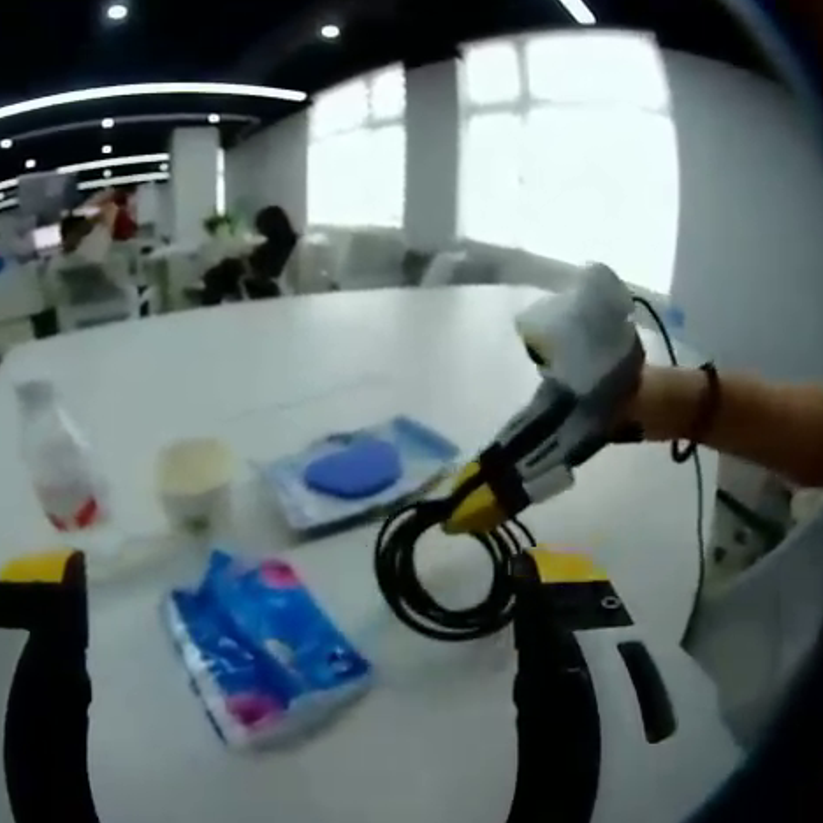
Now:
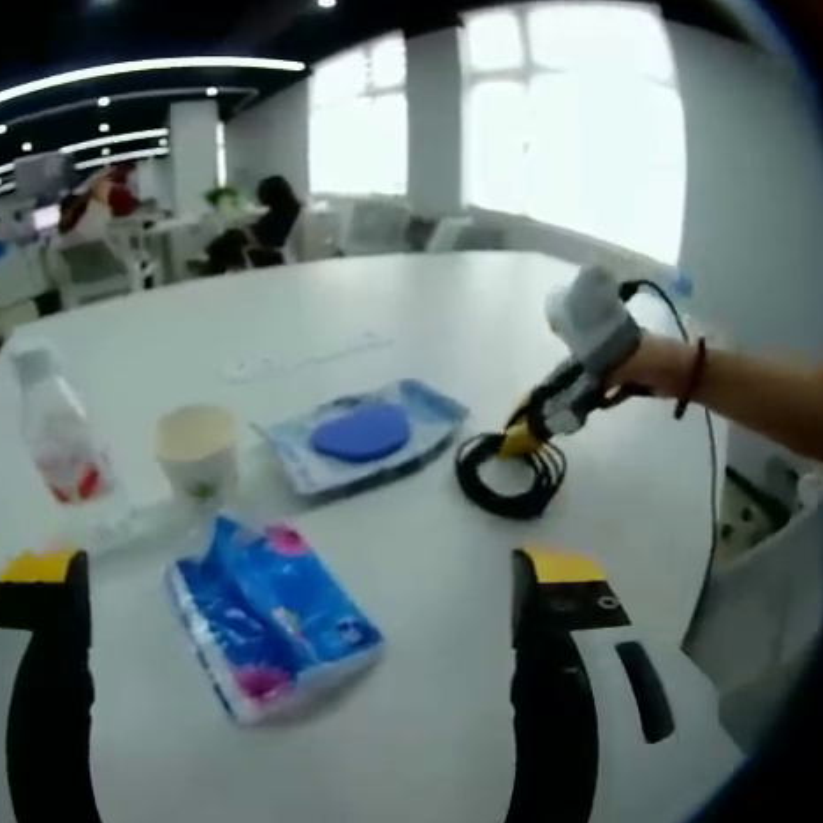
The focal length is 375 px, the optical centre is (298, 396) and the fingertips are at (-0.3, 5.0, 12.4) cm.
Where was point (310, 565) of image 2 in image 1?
[301, 598]
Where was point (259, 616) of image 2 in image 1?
[251, 646]
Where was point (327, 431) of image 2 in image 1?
[320, 467]
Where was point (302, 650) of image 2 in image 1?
[293, 679]
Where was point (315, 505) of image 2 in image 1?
[307, 540]
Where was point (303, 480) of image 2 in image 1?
[295, 516]
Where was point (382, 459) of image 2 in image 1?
[374, 496]
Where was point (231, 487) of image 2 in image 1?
[225, 521]
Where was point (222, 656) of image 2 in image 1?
[214, 684]
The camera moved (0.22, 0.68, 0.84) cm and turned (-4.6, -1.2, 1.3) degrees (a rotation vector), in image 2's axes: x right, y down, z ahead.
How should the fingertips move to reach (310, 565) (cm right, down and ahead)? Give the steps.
In image 1: (301, 598)
Lens distortion: too large to triangulate
Estimated depth ~ 24.5 cm
Right of the camera ~ 0.9 cm
Down from the camera ~ 11.9 cm
Offset = (right, down, depth) - fingertips = (0.9, 11.9, 24.5) - (-0.3, 5.0, 12.4) = (1.2, 6.9, 12.1) cm
Would the fingertips close on that exact spot? no
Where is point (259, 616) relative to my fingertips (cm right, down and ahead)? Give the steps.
In image 1: (251, 646)
Lens distortion: too large to triangulate
Estimated depth ~ 19.6 cm
Right of the camera ~ -2.3 cm
Down from the camera ~ 13.2 cm
Offset = (right, down, depth) - fingertips = (-2.3, 13.2, 19.6) - (-0.3, 5.0, 12.4) = (-2.0, 8.2, 7.2) cm
Would the fingertips close on that exact spot? no
